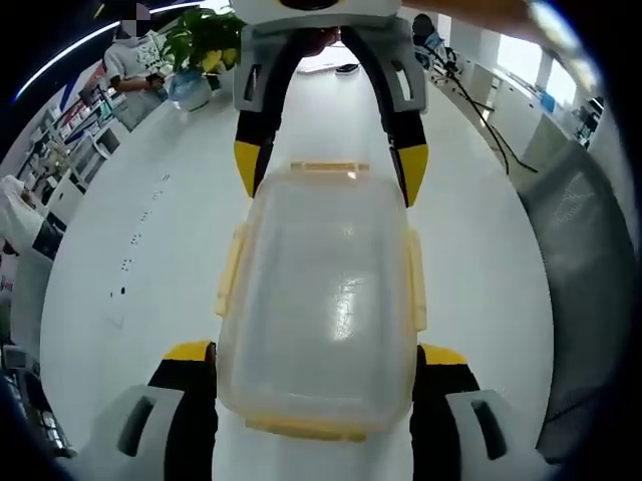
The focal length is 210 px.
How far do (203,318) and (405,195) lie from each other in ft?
0.673

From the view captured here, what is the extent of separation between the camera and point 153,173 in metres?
0.312

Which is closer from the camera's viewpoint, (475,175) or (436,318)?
(436,318)

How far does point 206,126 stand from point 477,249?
1.764 ft

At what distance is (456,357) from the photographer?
77mm

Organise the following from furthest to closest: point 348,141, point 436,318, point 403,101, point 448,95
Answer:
point 448,95, point 348,141, point 436,318, point 403,101

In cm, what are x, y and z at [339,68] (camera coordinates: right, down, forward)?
(6.6, -54.2, 46.6)

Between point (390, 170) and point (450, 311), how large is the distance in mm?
181

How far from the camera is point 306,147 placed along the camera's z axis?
280 millimetres

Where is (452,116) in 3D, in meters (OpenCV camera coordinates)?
(0.302, -0.294, 0.333)

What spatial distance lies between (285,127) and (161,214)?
0.804 feet

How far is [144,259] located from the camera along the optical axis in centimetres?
21.7

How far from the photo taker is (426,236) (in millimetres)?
199

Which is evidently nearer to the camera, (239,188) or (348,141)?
(239,188)

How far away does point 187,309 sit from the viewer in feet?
0.599

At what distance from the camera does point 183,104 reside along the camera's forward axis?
41.9 centimetres

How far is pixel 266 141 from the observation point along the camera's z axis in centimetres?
12.1

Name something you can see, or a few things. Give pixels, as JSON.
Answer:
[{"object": "white table", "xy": [130, 252]}, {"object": "clear plastic container", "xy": [321, 300]}, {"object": "potted plant", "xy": [205, 45]}, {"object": "grey mesh chair", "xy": [592, 282]}]
